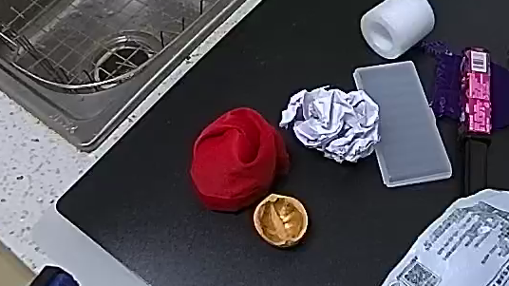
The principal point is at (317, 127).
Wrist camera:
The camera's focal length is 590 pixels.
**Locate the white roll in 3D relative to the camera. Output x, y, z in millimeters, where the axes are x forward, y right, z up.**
(454, 62, 67)

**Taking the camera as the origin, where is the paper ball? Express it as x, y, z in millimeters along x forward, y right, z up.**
(392, 9, -11)

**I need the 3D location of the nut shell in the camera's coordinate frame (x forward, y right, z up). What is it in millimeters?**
(381, -25, -75)

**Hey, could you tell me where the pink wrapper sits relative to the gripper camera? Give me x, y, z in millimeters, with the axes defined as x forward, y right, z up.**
(425, 117, 12)

